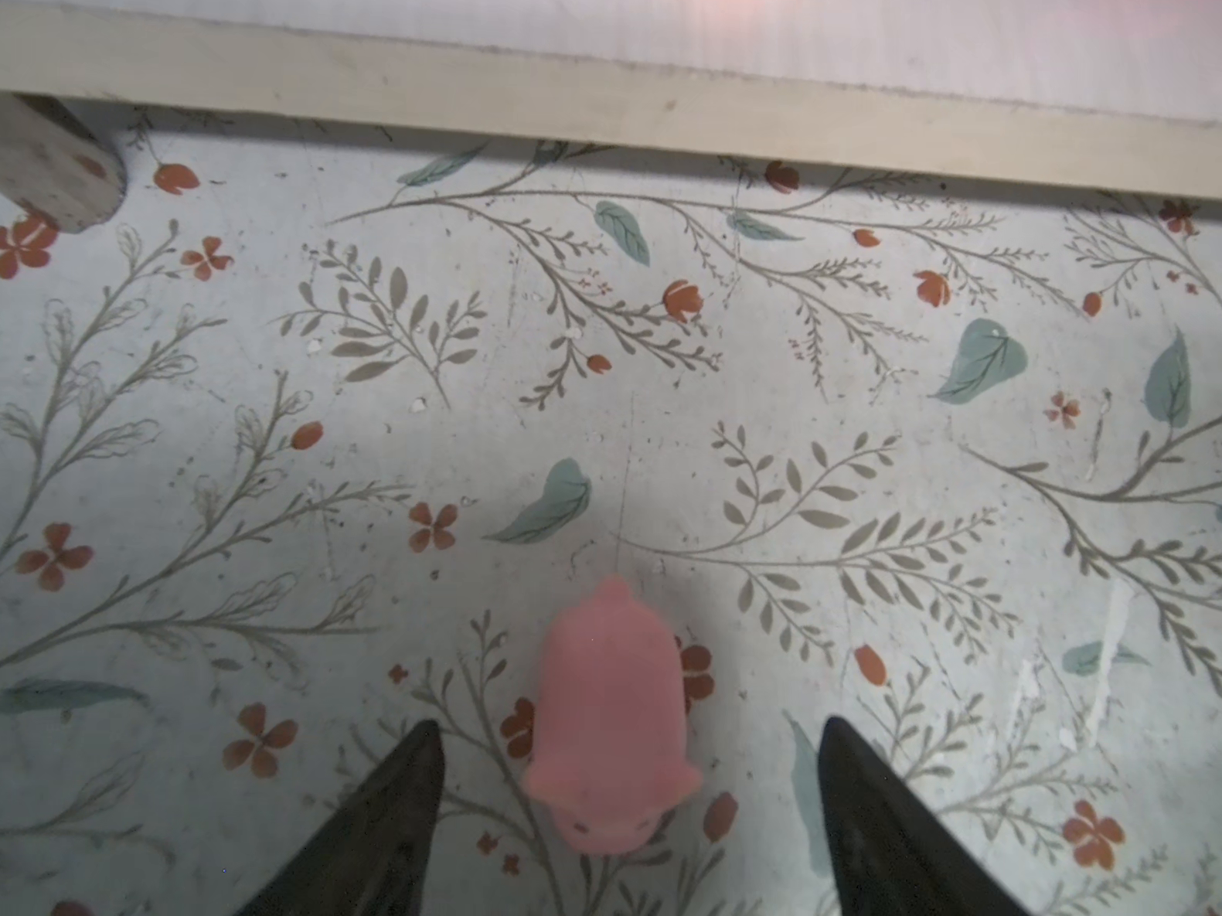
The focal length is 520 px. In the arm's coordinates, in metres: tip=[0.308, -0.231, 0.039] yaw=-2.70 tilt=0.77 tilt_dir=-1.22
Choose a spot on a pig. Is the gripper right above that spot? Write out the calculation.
Pig: pixel (614, 711)
Spot straight below the gripper: (624, 751)
Error right in the picture ≈ -0.001 m
Error up in the picture ≈ 0.006 m
Picture right, in the arm's axes = (cos(yaw), sin(yaw)) = (cos(-2.70), sin(-2.70)) = (-0.904, -0.427)
Picture up, in the arm's axes = (-sin(yaw), cos(yaw)) = (0.427, -0.904)
Move = error right × picture right + error up × picture up = -0.001 × (-0.904, -0.427) + 0.006 × (0.427, -0.904) = (0.003, -0.005) m
Target = tip + move = (0.308, -0.231) + (0.003, -0.005) = (0.311, -0.236) m
Length of the move = √(0.003² + (-0.005)²) = 0.006 m
Lined up (within 0.02 m)? 0.006 < 0.02, so yes
